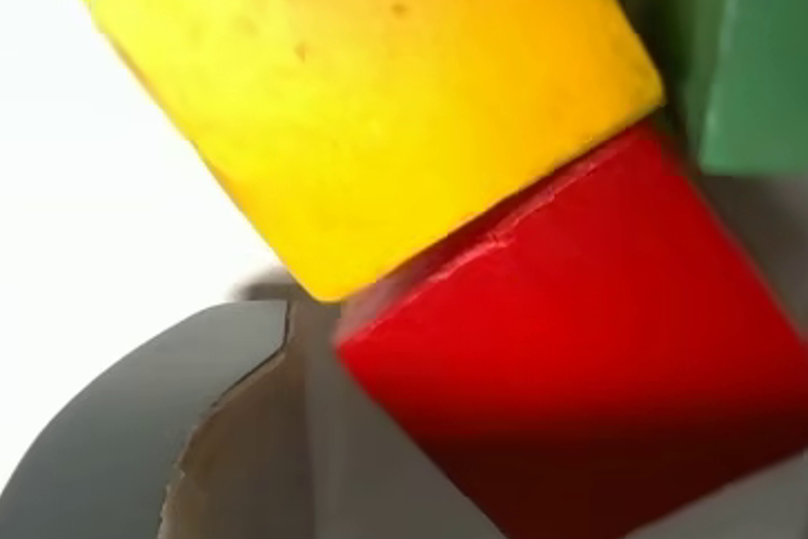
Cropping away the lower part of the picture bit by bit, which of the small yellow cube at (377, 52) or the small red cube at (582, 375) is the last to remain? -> the small yellow cube
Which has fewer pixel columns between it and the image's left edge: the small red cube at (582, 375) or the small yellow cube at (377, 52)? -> the small yellow cube
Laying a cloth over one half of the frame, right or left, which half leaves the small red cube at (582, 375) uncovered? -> left
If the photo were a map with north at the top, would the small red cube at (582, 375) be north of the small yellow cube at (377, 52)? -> no
